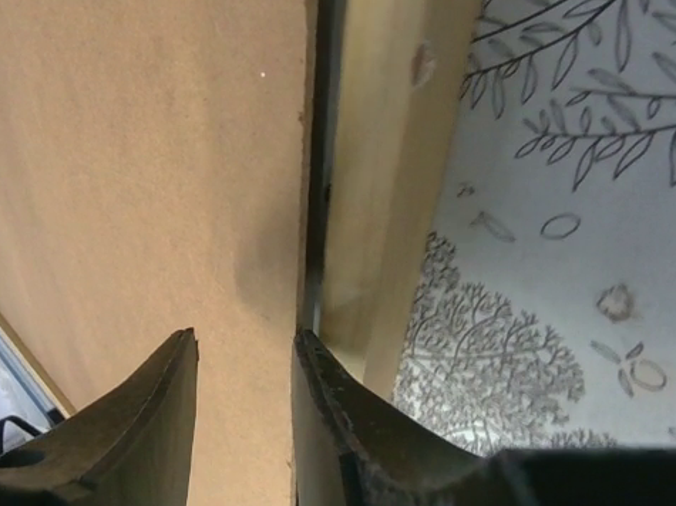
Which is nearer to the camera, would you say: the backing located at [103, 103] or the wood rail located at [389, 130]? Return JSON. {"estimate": "wood rail"}
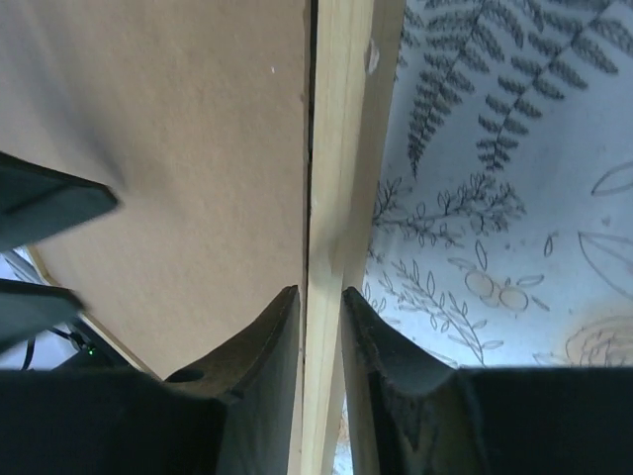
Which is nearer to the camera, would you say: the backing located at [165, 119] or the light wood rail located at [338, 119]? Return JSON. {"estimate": "light wood rail"}
